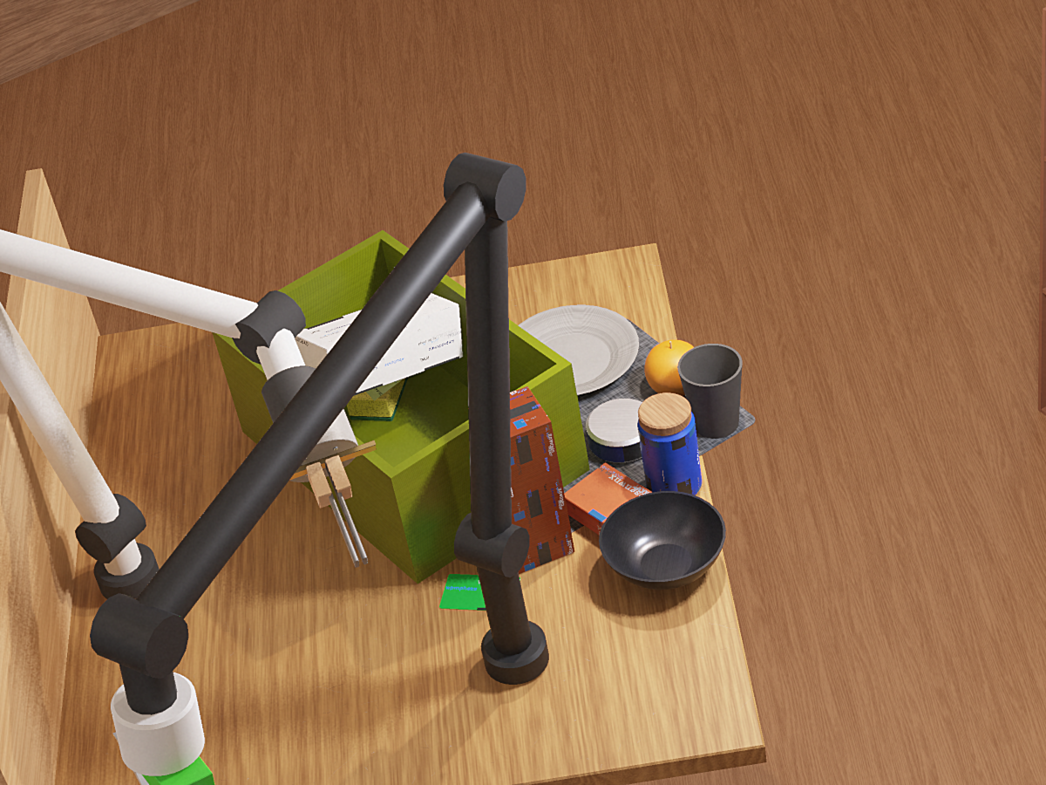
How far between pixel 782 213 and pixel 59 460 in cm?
196.9

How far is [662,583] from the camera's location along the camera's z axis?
2.459 m

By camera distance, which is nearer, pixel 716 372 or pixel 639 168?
pixel 716 372

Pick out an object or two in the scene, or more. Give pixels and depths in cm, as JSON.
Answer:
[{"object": "can", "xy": [614, 431], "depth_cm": 266.6}, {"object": "jar", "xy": [669, 444], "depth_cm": 254.0}]

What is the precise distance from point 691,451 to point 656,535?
0.343 feet

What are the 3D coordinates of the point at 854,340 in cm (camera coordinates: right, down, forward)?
(57.4, -9.0, 385.3)

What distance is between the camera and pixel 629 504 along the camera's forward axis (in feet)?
8.387

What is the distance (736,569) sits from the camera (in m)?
3.487

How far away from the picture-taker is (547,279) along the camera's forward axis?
2962 mm

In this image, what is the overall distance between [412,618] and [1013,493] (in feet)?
4.410

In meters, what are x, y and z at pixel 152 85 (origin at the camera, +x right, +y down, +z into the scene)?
(-0.800, -0.661, 4.805)

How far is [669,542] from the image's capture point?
8.395 ft

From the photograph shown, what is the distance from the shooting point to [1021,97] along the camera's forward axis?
14.164ft

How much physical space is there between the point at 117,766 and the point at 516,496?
0.527 meters

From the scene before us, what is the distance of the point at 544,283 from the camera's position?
2958 millimetres

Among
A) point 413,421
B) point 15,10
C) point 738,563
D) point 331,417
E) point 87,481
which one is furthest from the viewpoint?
point 15,10

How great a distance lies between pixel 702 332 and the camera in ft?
12.883

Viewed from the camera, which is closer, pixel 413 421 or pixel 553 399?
pixel 553 399
